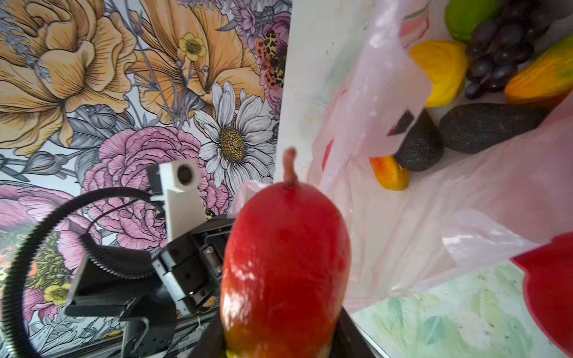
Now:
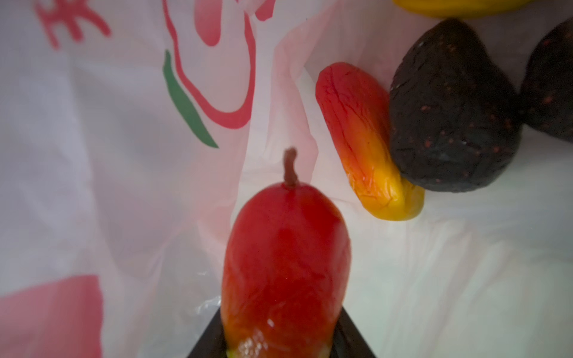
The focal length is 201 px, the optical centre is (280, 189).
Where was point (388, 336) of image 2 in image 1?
[382, 286]
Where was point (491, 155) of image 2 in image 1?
[426, 150]
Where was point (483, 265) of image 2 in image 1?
[434, 217]
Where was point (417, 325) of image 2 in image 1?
[401, 269]
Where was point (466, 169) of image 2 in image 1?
[419, 154]
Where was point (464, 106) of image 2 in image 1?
[418, 133]
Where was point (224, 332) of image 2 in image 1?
on the gripper
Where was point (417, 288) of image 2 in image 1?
[403, 241]
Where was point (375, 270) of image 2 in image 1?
[379, 236]
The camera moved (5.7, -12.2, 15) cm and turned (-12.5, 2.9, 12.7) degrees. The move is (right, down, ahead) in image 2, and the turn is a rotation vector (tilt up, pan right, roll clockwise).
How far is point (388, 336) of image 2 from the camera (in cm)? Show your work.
Same point in image 1: (382, 286)
Lens distortion: small, but non-square pixels can throw off triangulation
Depth ≈ 23.3 cm
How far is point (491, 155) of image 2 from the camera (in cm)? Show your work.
Same point in image 1: (426, 150)
Lens distortion: small
With the camera's turn undone = (426, 150) rotated by (12.5, -2.9, -12.7) degrees = (405, 71)
Disparity in x = 405 - 491 = -86 px
Pixels from centre = 405 - 280 = 125 px
Depth = (focal length · move right - pixels from centre · move ahead) / disparity = (201 · 5.7 - 125 · 15) / (-86) = (1145.7 - 1875) / (-86) = -729.3 / (-86) = 8.5 cm
